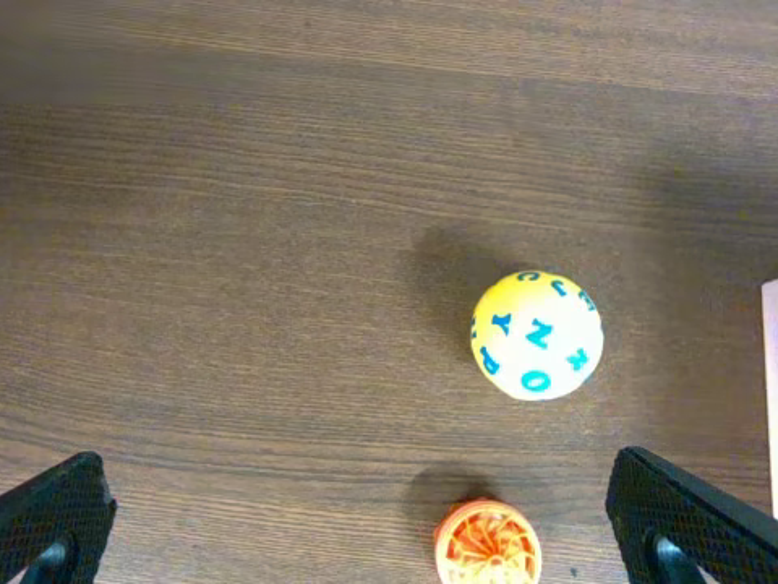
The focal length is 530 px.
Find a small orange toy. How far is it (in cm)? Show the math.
Pixel: (487, 544)
Edges: (435, 541), (538, 541)
Size in the image = 538 - 435 = 103 px
Physical size ≈ 5.1 cm
Depth = focal length * physical size / size in the image = 530 * 5.1 / 103 = 26.2 cm
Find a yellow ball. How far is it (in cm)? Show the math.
Pixel: (537, 334)
Edges: (470, 335), (602, 335)
Size in the image = 602 - 470 = 132 px
Physical size ≈ 6.2 cm
Depth = focal length * physical size / size in the image = 530 * 6.2 / 132 = 24.9 cm
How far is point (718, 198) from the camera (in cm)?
33.0
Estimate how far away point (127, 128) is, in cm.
33.9
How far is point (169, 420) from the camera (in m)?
0.297
